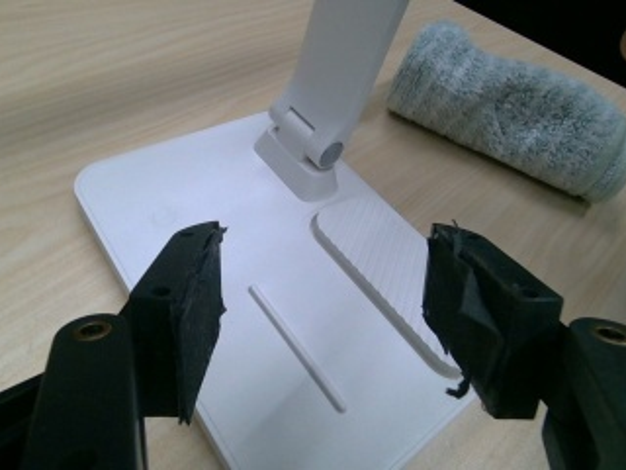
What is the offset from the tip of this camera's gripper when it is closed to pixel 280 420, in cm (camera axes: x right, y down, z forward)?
(-1.5, 5.7, 3.2)

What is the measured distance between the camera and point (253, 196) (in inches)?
7.70

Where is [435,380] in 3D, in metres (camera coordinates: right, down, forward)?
(0.048, 0.057, 0.170)

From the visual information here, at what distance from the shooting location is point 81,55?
0.26 metres

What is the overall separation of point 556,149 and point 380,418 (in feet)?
0.63

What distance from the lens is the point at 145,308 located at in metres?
0.07

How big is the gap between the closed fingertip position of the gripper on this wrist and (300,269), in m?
0.07

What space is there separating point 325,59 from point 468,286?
0.409 ft

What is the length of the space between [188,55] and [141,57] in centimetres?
3.2

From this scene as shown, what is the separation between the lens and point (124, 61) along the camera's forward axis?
0.27 m

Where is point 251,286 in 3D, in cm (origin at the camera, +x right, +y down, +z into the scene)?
(-2.4, 2.0, 16.6)

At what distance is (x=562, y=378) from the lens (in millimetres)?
71

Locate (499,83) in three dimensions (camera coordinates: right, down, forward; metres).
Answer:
(0.108, -0.088, 0.252)

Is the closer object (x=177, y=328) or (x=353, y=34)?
(x=177, y=328)

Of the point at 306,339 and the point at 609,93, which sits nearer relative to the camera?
the point at 306,339

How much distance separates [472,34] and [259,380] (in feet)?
1.34

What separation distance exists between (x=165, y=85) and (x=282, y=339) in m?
0.18

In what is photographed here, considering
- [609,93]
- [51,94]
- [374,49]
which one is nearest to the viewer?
[374,49]

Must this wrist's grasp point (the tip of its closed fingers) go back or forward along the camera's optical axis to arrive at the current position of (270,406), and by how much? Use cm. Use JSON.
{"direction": "forward", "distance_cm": 3.4}

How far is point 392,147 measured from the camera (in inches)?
10.64

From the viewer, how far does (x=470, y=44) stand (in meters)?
0.27

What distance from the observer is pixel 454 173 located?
0.27m

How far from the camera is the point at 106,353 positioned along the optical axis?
6.0 cm

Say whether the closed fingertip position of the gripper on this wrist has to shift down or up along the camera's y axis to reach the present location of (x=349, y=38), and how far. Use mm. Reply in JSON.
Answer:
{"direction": "up", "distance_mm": 83}

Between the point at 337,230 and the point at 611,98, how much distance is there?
1.170 feet

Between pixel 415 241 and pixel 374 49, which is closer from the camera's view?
pixel 374 49

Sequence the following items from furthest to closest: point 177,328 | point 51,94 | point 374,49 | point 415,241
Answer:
point 51,94 → point 415,241 → point 374,49 → point 177,328
